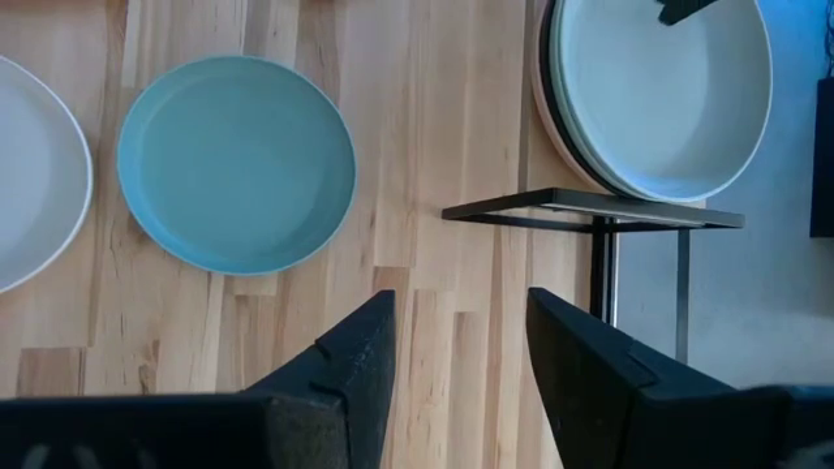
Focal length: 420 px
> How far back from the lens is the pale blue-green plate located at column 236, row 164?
36.8 centimetres
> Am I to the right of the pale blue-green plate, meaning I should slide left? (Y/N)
Y
